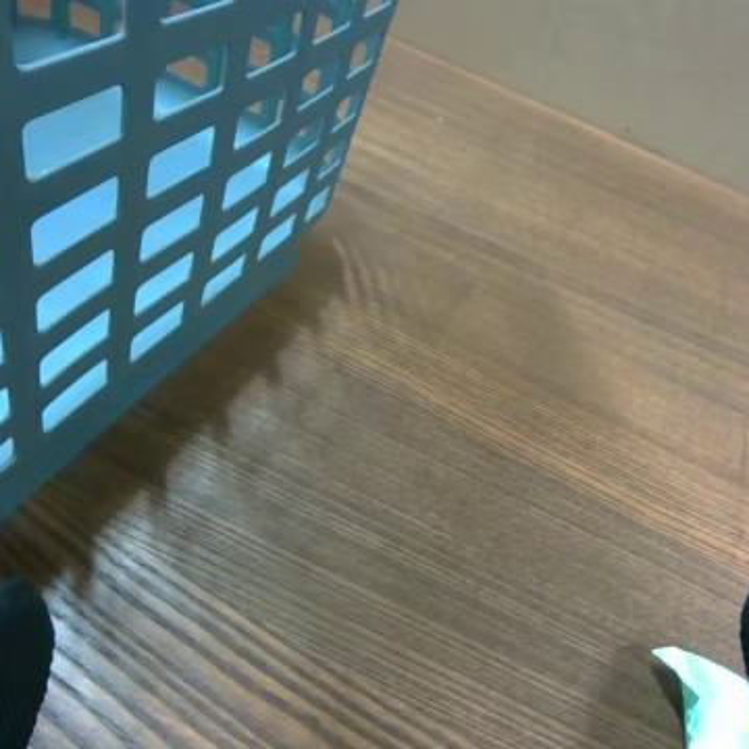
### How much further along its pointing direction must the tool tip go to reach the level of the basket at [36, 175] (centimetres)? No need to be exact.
Roughly 7 cm.

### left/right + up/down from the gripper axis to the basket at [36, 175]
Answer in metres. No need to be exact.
You'd move 0.07 m left and 0.05 m up.

